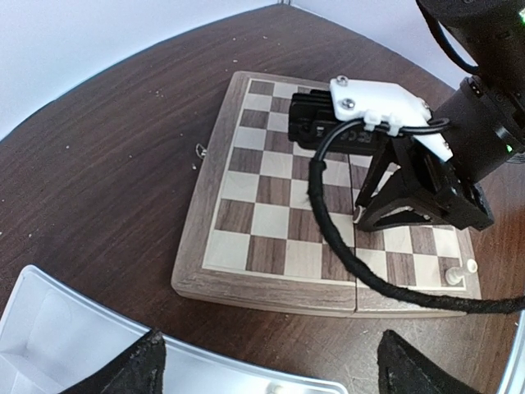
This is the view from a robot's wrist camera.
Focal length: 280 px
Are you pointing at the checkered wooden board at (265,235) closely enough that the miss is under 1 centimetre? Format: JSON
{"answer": false}

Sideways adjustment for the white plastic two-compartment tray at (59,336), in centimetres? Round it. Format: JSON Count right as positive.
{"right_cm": -18}

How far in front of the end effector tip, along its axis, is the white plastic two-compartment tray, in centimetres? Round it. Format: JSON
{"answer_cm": 5}

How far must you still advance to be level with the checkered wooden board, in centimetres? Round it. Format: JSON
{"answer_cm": 13}

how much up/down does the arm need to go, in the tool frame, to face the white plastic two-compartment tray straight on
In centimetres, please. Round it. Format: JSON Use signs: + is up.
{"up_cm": -9}

